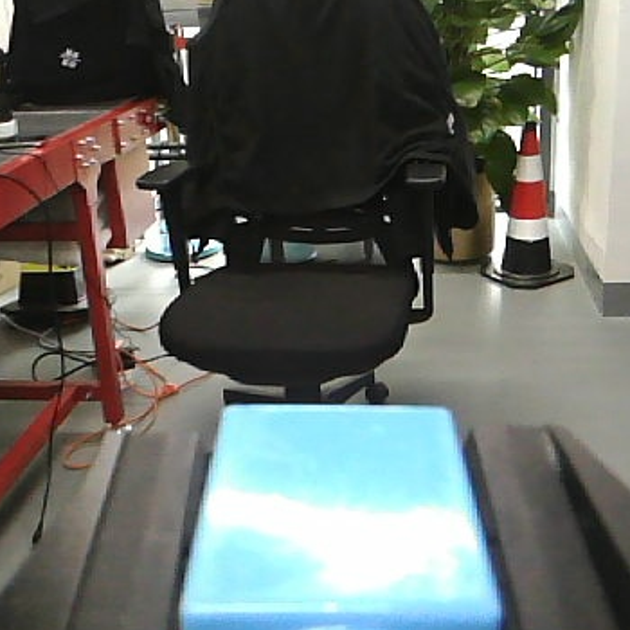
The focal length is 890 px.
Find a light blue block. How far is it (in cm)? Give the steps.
Position in the image: (341, 591)
Opposite edges: (189, 558), (488, 558)
Span in pixels = 488 - 189 = 299 px
Real span ≈ 2.8 cm
Depth = focal length × real span / span in pixels = 890 × 2.8 / 299 = 8.3 cm
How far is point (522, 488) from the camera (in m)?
0.094
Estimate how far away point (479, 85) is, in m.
2.759
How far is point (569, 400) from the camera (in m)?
2.204
